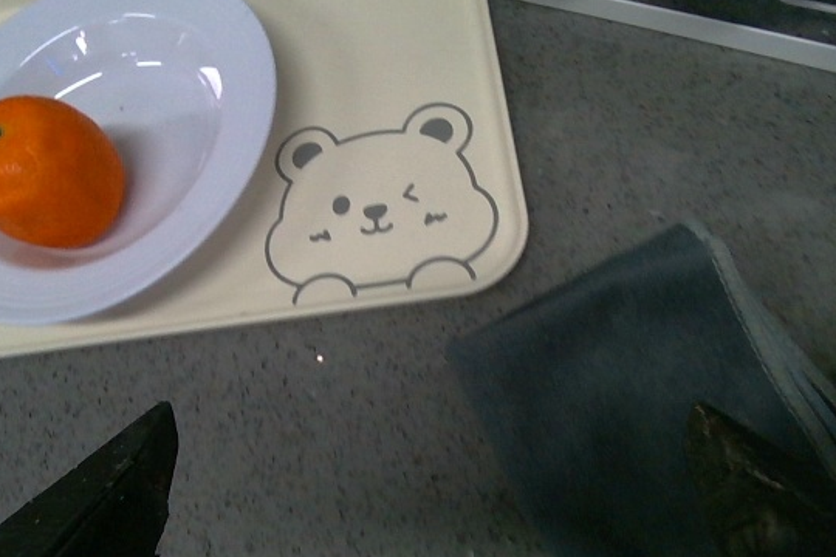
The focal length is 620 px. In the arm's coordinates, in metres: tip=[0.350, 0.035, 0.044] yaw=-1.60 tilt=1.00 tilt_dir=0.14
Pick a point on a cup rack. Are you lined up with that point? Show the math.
Cup rack: at (801, 17)
Going straight down, the gripper lands at: (489, 512)
Error right in the picture ≈ 0.161 m
Error up in the picture ≈ 0.211 m
Picture right, in the arm's axes = (cos(yaw), sin(yaw)) = (cos(-1.60), sin(-1.60)) = (-0.029, -1.000)
Picture up, in the arm's axes = (-sin(yaw), cos(yaw)) = (1.000, -0.029)
Move = error right * picture right + error up * picture up = 0.161 * (-0.029, -1.000) + 0.211 * (1.000, -0.029) = (0.206, -0.167) m
Target = tip + move = (0.350, 0.035) + (0.206, -0.167) = (0.556, -0.132) m
Distance to move = sqrt(0.206^2 + (-0.167)^2) = 0.265 m
Lined up (within 0.02 m)? 0.265 >= 0.02, so no
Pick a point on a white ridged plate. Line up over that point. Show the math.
White ridged plate: at (157, 51)
Going straight down, the gripper lands at: (489, 512)
Error right in the picture ≈ -0.173 m
Error up in the picture ≈ 0.257 m
Picture right, in the arm's axes = (cos(yaw), sin(yaw)) = (cos(-1.60), sin(-1.60)) = (-0.029, -1.000)
Picture up, in the arm's axes = (-sin(yaw), cos(yaw)) = (1.000, -0.029)
Move = error right * picture right + error up * picture up = -0.173 * (-0.029, -1.000) + 0.257 * (1.000, -0.029) = (0.262, 0.166) m
Target = tip + move = (0.350, 0.035) + (0.262, 0.166) = (0.612, 0.201) m
Distance to move = sqrt(0.262^2 + 0.166^2) = 0.310 m
Already lined up (within 0.02 m)? 0.310 >= 0.02, so no
